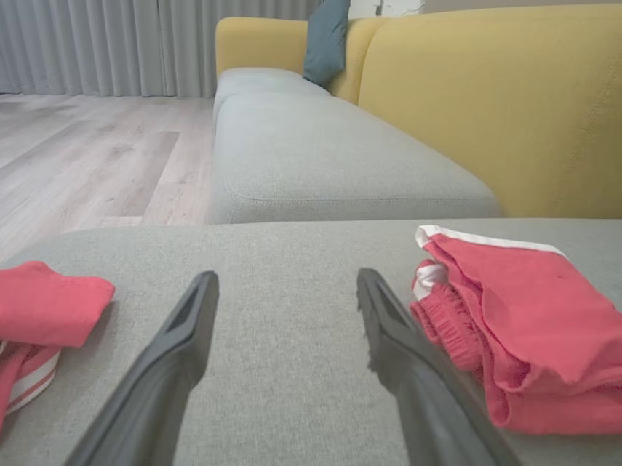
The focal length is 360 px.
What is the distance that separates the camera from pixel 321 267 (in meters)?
0.36

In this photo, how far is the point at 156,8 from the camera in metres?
3.10

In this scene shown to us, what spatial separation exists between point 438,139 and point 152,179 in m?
1.16

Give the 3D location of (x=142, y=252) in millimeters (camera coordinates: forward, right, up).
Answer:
(368, -181, -21)

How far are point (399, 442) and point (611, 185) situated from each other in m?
0.71

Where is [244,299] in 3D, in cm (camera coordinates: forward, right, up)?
(30.4, -5.8, -5.8)

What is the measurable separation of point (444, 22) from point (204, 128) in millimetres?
1745

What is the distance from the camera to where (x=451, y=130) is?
955 millimetres

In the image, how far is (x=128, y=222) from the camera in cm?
117.8

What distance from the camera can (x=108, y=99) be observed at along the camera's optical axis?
3.16 metres

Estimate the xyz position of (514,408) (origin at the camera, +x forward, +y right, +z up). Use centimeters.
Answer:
(19.7, 11.3, -9.8)

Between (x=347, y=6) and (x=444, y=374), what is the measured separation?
6.586 ft

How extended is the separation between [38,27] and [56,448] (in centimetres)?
403.9

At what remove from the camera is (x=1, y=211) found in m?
1.16

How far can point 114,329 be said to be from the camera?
26.2cm

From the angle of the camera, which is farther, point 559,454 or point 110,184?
point 110,184

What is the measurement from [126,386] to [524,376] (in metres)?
0.21

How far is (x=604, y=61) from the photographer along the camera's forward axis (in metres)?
0.60

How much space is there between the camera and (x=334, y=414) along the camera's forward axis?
216mm

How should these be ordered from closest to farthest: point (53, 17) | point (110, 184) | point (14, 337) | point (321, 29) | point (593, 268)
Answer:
point (14, 337), point (593, 268), point (110, 184), point (321, 29), point (53, 17)

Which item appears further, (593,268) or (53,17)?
(53,17)

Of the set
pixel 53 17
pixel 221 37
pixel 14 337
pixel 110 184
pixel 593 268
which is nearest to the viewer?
pixel 14 337

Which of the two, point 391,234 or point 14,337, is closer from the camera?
point 14,337
